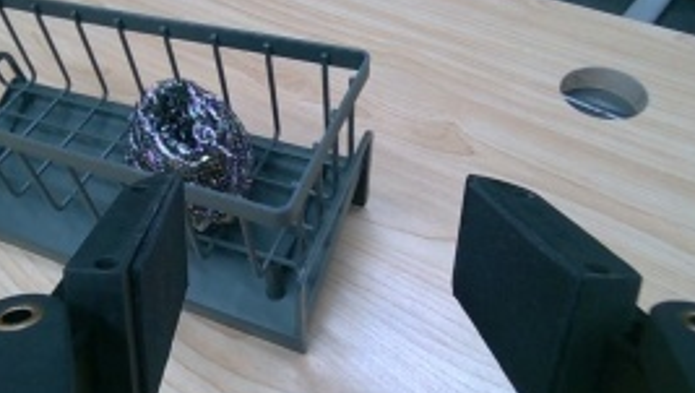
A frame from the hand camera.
Q1. Which is nearer to the camera, would you say: point x=42, y=63 or point x=532, y=383?
A1. point x=532, y=383

Q2. How far from the camera would you say the scouring ball is?
A2. It's 22.0 cm away.

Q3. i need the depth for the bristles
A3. I can't spot any bristles.

